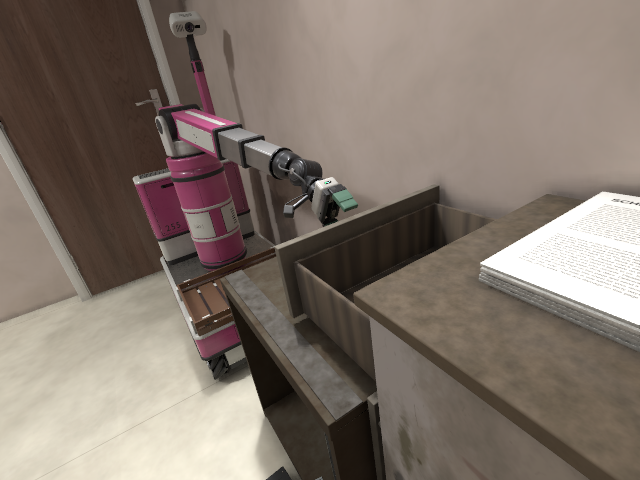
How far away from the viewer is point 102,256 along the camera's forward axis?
2.033 meters

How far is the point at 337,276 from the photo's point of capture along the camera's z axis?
0.697 meters

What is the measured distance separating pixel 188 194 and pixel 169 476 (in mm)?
991

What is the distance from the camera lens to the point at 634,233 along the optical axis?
15.69 inches

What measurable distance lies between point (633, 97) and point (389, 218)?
0.421 m

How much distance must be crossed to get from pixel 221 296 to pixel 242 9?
116.1 cm

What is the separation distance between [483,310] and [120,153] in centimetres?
212.6

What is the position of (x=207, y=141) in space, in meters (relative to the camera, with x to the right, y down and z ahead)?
(-0.386, -0.338, 1.152)

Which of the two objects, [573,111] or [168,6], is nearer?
[573,111]

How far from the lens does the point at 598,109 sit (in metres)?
0.503

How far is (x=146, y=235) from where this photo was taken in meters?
2.128

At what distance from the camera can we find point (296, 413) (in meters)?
1.089

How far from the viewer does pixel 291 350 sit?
626 mm

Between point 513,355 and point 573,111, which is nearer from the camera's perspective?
point 513,355

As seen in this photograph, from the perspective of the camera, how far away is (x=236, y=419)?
3.767 ft

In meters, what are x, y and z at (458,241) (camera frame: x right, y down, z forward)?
(0.203, 0.002, 0.492)

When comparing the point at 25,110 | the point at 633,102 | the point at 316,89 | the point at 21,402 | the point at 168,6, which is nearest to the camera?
the point at 633,102

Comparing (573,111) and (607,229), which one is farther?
(573,111)

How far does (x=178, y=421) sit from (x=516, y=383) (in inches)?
48.42

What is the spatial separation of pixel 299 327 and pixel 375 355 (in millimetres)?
281

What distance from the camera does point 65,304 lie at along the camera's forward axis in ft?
6.684

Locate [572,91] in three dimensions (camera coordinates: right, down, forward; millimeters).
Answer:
(393, -231, 523)

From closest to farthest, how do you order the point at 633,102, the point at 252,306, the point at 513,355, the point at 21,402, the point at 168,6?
the point at 513,355 → the point at 633,102 → the point at 252,306 → the point at 21,402 → the point at 168,6
